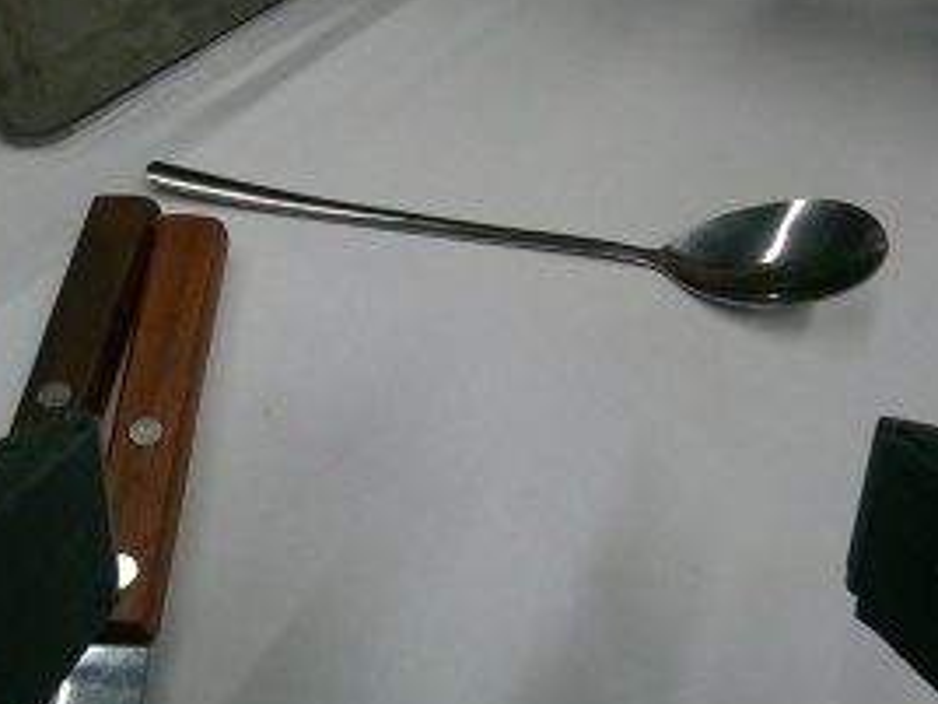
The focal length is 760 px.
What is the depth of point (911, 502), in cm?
7.5
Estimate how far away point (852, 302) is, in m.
0.201
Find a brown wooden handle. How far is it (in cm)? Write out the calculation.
Pixel: (152, 418)
Edge pixels: (117, 421), (189, 434)
Size in the image = √((189 - 117)² + (434 - 421)²) = 73 px
True size ≈ 1.3 cm
Depth = focal length · true size / size in the image = 760 · 1.3 / 73 = 13.5 cm
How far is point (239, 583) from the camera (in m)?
0.134
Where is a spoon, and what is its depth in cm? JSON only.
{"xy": [782, 253], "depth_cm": 18.7}
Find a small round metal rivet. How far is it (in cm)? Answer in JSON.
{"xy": [54, 394], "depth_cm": 14.3}
